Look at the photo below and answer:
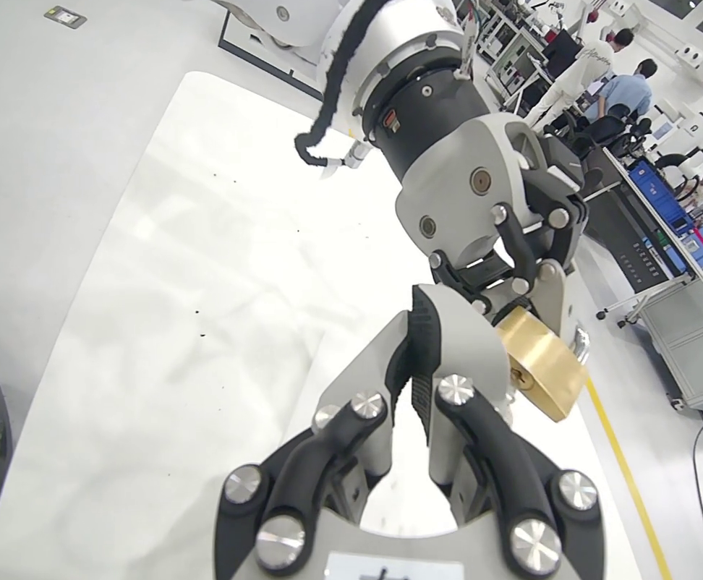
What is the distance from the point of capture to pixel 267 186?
45.0 cm

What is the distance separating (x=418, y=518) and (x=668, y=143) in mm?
4721

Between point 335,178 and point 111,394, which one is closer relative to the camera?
point 111,394

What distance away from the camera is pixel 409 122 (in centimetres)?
19.6

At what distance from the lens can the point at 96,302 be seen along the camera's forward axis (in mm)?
284

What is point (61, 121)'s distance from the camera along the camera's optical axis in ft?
4.367

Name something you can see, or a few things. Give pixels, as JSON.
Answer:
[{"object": "keyhole", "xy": [521, 374]}]

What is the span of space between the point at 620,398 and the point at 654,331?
3.430 ft

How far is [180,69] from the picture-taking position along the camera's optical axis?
6.197 feet

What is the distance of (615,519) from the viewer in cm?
36.2

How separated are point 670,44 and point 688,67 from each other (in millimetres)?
597

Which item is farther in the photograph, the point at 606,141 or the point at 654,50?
the point at 654,50

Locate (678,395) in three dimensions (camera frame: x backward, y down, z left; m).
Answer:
(-2.429, 0.878, -2.754)

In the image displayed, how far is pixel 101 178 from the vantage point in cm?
129.6

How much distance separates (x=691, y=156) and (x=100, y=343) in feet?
15.183

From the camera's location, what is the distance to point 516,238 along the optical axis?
0.164m

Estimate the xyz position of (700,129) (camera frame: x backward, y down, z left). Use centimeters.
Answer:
(-292.7, -166.6, -351.5)

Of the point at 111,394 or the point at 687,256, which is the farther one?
the point at 687,256
